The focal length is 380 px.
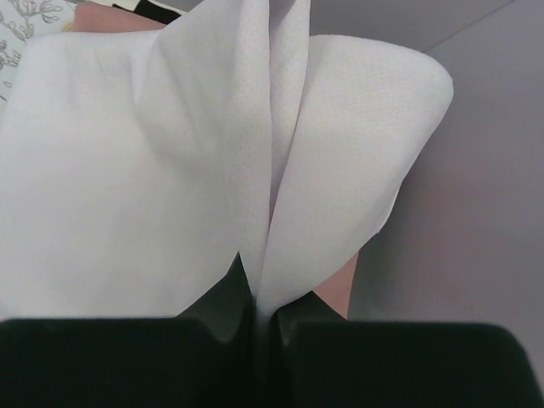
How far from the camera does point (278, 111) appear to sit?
97 mm

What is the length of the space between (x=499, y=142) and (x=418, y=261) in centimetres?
10.6

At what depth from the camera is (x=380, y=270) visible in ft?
1.14

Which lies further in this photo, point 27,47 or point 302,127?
point 27,47

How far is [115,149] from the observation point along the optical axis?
0.695 feet

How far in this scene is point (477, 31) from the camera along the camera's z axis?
11.67 inches

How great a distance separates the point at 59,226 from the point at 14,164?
1.77 inches

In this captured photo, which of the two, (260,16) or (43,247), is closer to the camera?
(260,16)

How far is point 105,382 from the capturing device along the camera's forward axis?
3.0cm

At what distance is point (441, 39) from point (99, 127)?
0.29m

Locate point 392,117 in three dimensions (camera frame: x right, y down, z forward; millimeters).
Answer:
(29, -21, 92)

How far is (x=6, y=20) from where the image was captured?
11.68 inches

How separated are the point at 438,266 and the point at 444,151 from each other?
0.09 m

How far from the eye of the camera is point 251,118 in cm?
9.3

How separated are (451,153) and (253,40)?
0.24 m

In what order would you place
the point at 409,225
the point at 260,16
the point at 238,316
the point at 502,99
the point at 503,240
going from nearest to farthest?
the point at 238,316 < the point at 260,16 < the point at 503,240 < the point at 502,99 < the point at 409,225

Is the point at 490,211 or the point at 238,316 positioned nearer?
the point at 238,316

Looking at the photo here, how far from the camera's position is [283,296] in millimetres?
90

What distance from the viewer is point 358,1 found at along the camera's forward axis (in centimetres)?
30.2

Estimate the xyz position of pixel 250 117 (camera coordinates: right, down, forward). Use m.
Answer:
(-0.005, -0.021, 0.093)

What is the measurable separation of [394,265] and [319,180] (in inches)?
10.40

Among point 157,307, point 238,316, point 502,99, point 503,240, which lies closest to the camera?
point 238,316

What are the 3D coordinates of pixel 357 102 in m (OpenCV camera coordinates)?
(0.021, -0.025, 0.093)
